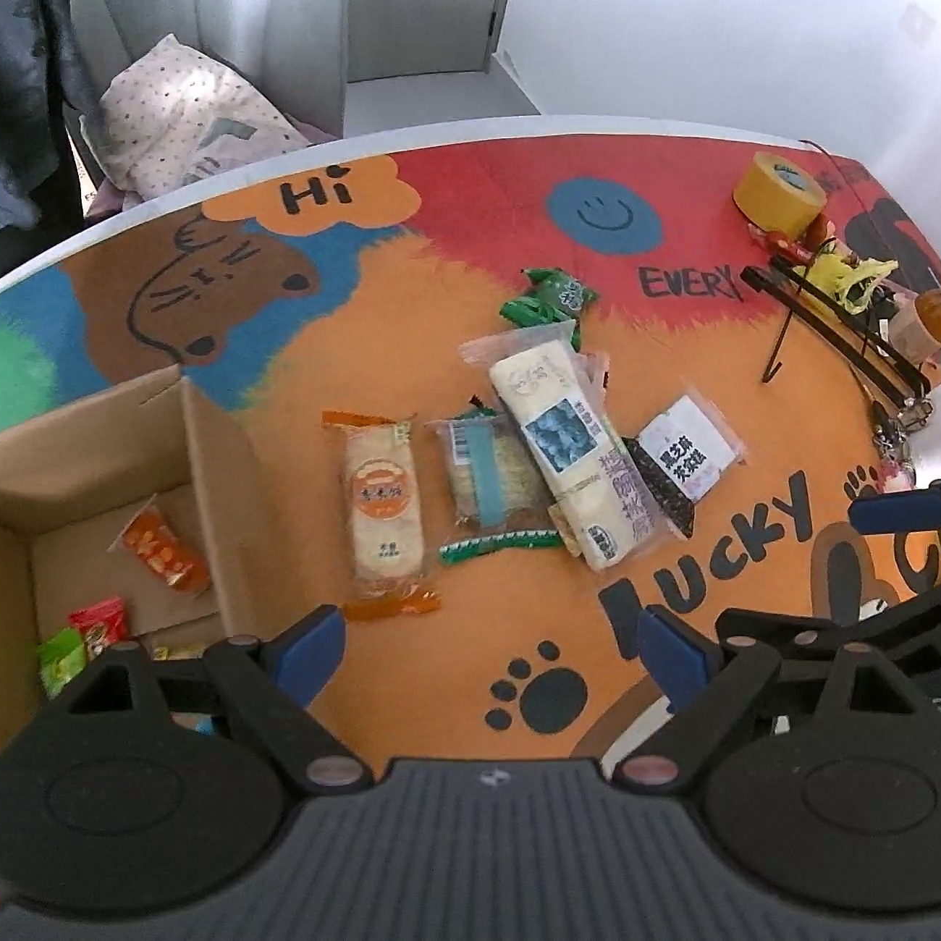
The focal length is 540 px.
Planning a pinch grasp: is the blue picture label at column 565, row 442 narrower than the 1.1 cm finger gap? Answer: Nope
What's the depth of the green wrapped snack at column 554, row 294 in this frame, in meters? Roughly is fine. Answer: 0.30 m
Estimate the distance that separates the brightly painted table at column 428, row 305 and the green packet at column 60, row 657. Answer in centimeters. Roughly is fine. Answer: 29 cm
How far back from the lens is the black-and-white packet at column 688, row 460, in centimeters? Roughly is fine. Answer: 28 cm
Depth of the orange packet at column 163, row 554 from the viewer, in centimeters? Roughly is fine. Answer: 22 cm
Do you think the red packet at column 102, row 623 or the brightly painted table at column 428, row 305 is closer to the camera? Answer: The red packet
